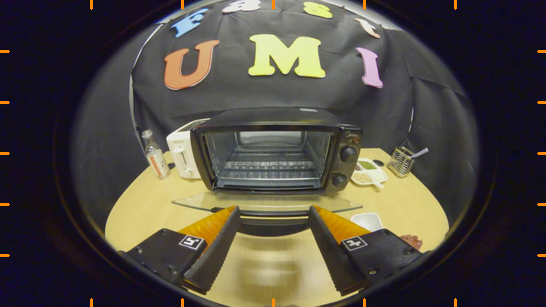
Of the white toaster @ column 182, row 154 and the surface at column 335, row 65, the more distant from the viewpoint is the surface at column 335, row 65.
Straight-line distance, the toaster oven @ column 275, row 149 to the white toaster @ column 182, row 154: 29 cm.
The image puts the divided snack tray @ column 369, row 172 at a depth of 38 cm.
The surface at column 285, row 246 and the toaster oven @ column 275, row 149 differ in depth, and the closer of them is the surface at column 285, row 246.
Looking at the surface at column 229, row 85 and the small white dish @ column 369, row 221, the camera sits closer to the small white dish @ column 369, row 221.
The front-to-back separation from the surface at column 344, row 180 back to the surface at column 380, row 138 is 40 cm.
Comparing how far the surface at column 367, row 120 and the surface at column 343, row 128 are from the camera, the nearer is the surface at column 343, row 128.
